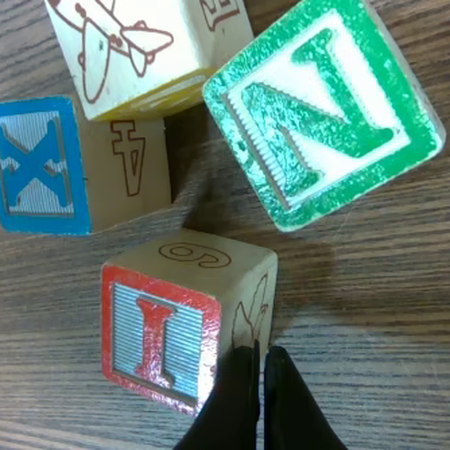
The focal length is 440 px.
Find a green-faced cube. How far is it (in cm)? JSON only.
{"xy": [329, 124], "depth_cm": 6.7}
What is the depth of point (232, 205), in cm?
11.2
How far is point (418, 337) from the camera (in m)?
0.099
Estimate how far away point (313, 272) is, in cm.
10.6
